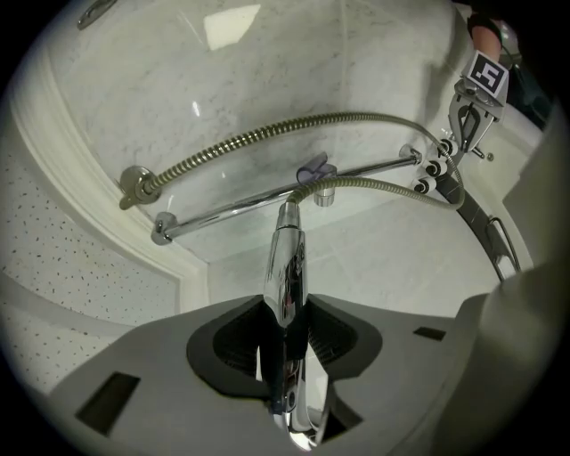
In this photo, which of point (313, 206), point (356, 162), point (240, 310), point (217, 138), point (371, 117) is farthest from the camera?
point (313, 206)

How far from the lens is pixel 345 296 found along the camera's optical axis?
1.016 feet

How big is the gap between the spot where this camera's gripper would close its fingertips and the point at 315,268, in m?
0.277

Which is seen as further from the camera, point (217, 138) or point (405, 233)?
point (405, 233)

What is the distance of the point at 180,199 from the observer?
0.212 m

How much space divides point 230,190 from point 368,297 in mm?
420

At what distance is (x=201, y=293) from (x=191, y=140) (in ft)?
1.229

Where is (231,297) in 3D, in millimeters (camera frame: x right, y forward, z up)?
(-140, 333, -200)

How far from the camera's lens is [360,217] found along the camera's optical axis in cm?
45.1

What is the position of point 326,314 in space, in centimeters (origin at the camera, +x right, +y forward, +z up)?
(2.5, 6.6, -5.1)

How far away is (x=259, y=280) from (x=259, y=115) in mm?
369

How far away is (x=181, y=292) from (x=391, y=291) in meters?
0.581

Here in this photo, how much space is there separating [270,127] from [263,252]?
0.335m

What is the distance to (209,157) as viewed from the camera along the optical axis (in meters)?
0.141

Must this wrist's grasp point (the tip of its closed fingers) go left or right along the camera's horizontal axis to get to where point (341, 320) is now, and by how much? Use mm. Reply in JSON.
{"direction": "right", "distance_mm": 21}

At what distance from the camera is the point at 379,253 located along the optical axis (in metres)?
0.365

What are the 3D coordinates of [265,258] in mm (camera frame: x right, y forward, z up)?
(-48, 396, -100)

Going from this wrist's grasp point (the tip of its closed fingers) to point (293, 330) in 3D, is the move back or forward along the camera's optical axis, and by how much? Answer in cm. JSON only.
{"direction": "back", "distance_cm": 3.7}

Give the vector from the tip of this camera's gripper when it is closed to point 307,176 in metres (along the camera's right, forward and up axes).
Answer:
(0.027, 0.063, 0.119)

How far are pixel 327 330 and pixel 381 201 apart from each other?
0.572 meters

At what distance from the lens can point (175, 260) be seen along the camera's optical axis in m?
0.287

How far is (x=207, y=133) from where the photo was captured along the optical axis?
150 mm

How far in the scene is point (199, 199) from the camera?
0.748ft

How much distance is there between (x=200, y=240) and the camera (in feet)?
1.023

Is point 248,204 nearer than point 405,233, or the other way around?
point 248,204

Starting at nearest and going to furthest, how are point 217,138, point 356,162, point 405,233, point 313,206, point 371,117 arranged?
point 217,138
point 371,117
point 356,162
point 313,206
point 405,233

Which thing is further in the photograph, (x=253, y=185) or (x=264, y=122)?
(x=253, y=185)
